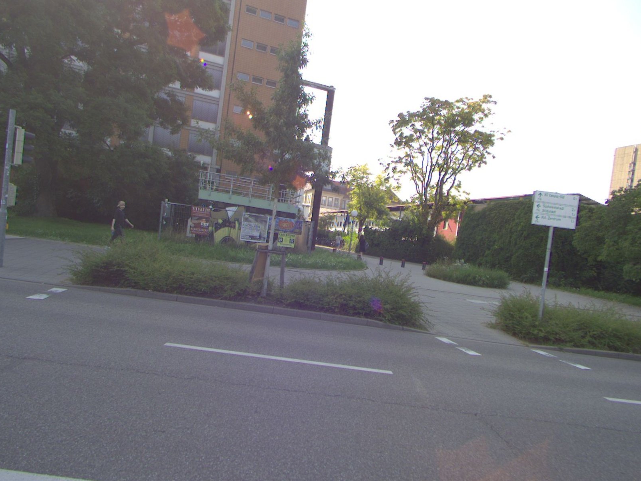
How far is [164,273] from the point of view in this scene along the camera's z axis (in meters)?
8.51

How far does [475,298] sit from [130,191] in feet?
68.4

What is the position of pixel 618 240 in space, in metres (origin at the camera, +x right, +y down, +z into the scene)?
(14.54, -0.01, 19.29)

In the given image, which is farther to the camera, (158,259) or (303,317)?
(158,259)

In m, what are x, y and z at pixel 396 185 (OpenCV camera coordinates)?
(9.36, -6.53, 49.23)

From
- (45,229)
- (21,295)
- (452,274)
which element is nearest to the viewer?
(21,295)

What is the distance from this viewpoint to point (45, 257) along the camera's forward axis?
11.1 meters

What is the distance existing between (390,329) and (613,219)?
1943cm

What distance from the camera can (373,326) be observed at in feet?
27.1

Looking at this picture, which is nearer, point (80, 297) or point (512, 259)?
point (80, 297)

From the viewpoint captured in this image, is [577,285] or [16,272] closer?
[16,272]

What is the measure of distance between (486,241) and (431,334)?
25792 mm

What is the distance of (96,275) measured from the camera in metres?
8.41

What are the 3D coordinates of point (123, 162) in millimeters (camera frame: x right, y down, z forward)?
(-9322, -3574, 18851)

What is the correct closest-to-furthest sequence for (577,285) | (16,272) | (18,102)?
(16,272) < (18,102) < (577,285)

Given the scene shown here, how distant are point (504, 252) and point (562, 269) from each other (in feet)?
12.9

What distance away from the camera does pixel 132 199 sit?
24.0 metres

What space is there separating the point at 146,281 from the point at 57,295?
157 cm

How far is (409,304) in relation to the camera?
28.2 feet

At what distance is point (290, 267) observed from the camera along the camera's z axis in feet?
52.8

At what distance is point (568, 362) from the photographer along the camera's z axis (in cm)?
756

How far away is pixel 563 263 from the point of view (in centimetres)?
2693

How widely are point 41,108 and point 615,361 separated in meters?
20.4
